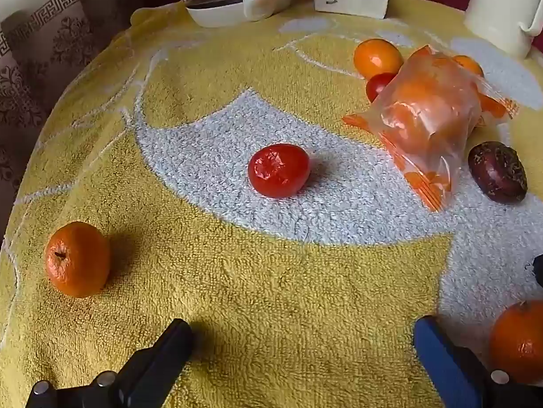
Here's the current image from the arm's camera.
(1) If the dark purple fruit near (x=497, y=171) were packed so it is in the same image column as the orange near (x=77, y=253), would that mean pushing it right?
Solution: no
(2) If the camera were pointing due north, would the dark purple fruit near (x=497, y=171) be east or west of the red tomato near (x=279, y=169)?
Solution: east
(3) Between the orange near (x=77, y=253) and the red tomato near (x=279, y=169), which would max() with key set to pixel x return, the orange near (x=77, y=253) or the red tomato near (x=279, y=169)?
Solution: the red tomato
